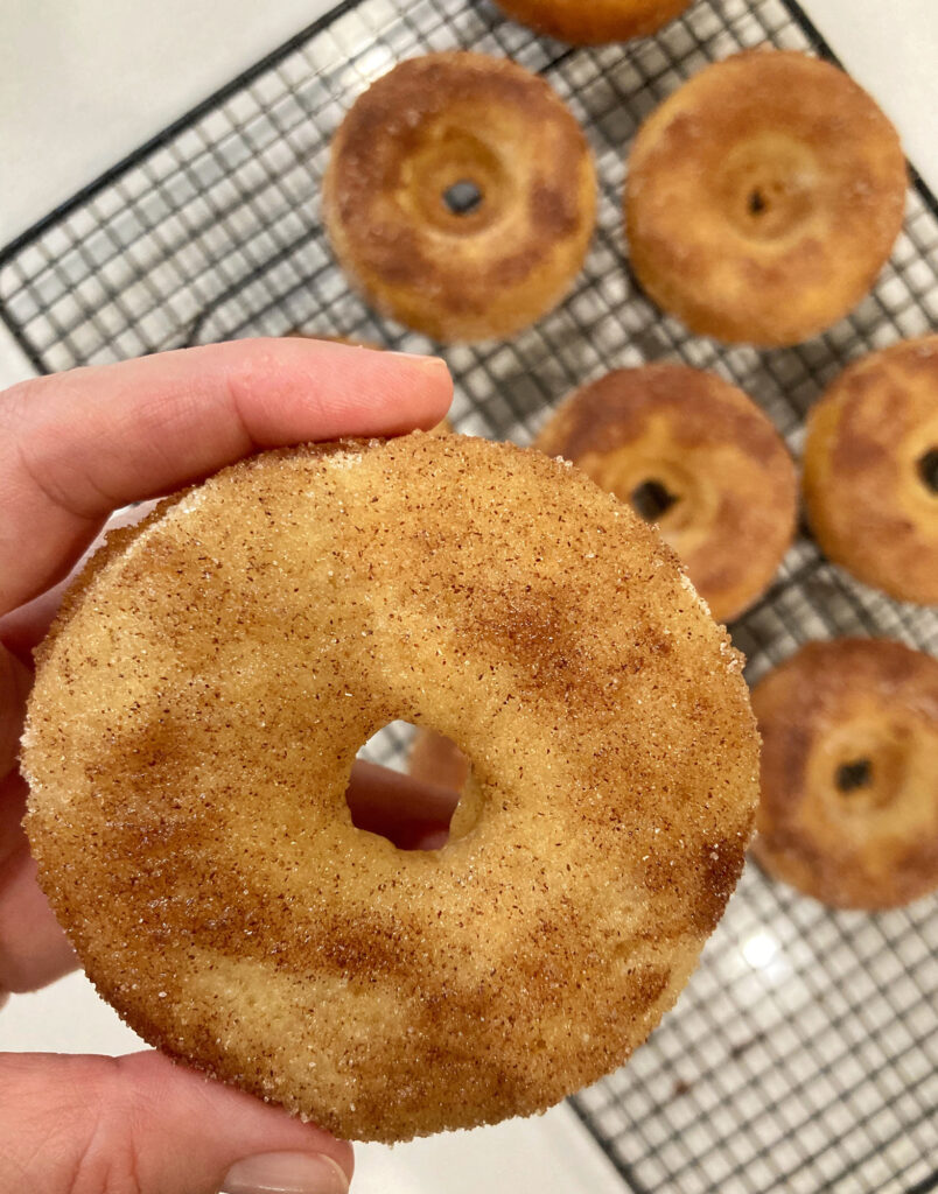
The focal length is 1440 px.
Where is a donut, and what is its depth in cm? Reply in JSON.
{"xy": [280, 727], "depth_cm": 15.6}
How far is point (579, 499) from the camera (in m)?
0.160
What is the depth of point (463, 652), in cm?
15.5
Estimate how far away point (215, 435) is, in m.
0.188
